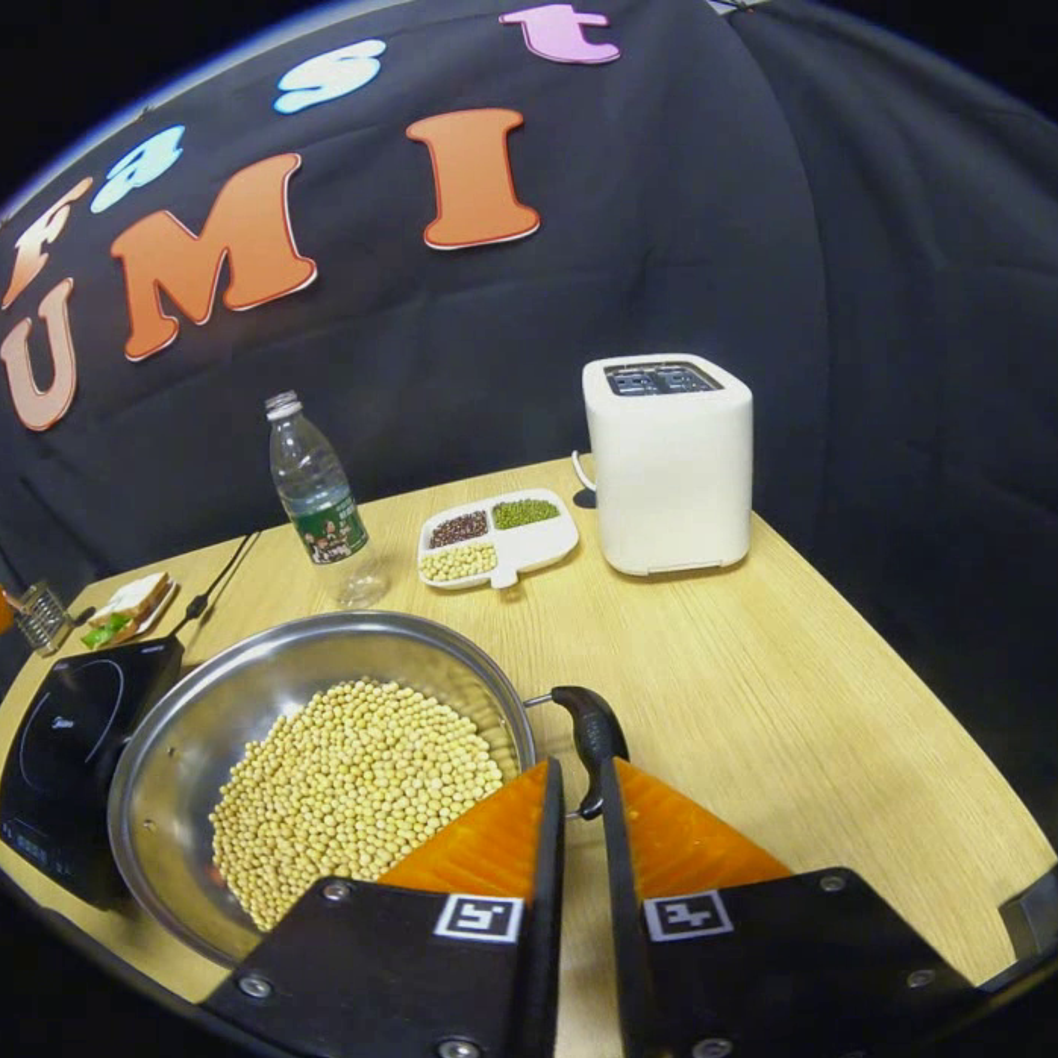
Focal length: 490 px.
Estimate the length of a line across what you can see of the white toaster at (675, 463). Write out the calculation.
Physical span: about 11.9 cm
Opposite edges: (594, 463), (752, 463)
Span in the image = 752 - 594 = 158 px
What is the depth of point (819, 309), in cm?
65.0
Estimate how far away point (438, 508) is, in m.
0.61
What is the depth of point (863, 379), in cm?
63.2
